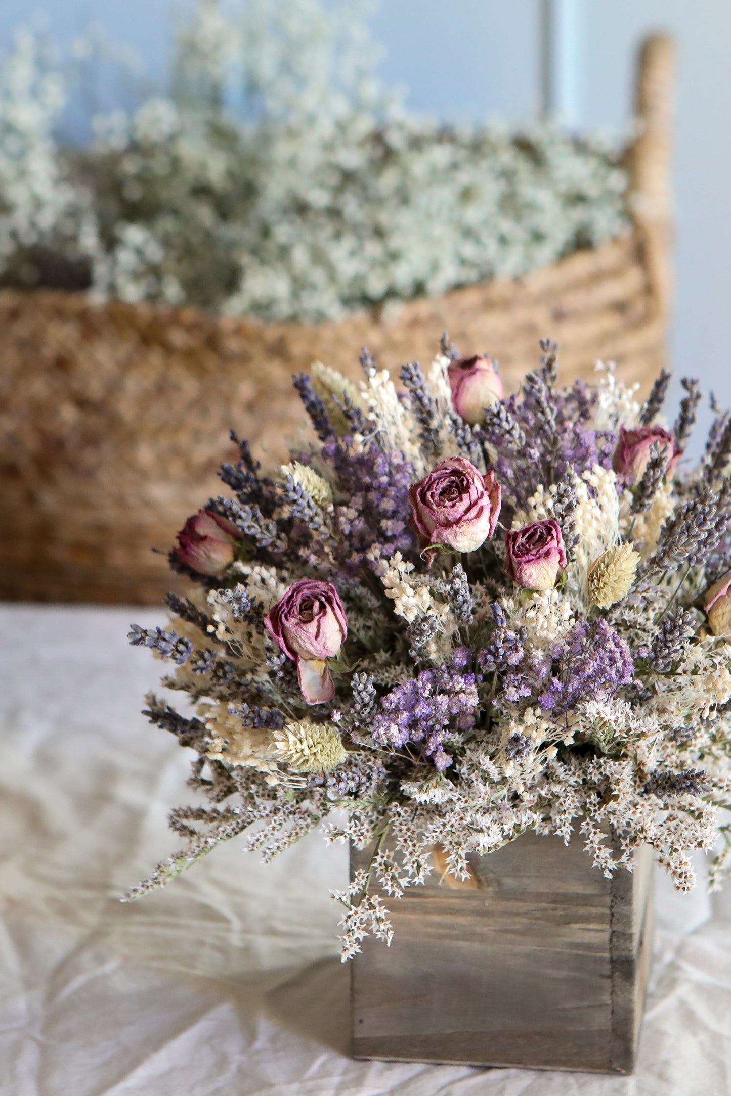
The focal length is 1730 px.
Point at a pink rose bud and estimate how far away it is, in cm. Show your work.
Position in the image: (310, 634)
Opposite edges: (304, 579), (317, 702)
Size in the image = sqrt((317 - 304)^2 + (702 - 579)^2) = 124 px
Physical size ≈ 5.2 cm
Depth = focal length * physical size / size in the image = 1730 * 5.2 / 124 = 72.5 cm
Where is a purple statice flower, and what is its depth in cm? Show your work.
Position in the image: (372, 501)
Opposite edges: (347, 439), (383, 555)
Size in the image = sqrt((383 - 347)^2 + (555 - 439)^2) = 121 px
Physical size ≈ 5.4 cm
Depth = focal length * physical size / size in the image = 1730 * 5.4 / 121 = 77.2 cm
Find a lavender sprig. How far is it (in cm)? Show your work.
Position in the image: (422, 407)
Opposite edges: (409, 362), (435, 452)
Size in the image = sqrt((435 - 409)^2 + (452 - 362)^2) = 94 px
Physical size ≈ 4.2 cm
Depth = focal length * physical size / size in the image = 1730 * 4.2 / 94 = 77.3 cm
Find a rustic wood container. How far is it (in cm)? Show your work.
Position in the image: (511, 964)
Opposite edges: (353, 1002), (651, 931)
Size in the image = sqrt((651 - 353)^2 + (1002 - 931)^2) = 306 px
Physical size ≈ 14.1 cm
Depth = focal length * physical size / size in the image = 1730 * 14.1 / 306 = 79.7 cm
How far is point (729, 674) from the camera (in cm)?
73.6
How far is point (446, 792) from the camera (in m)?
0.737
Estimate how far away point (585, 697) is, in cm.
72.6
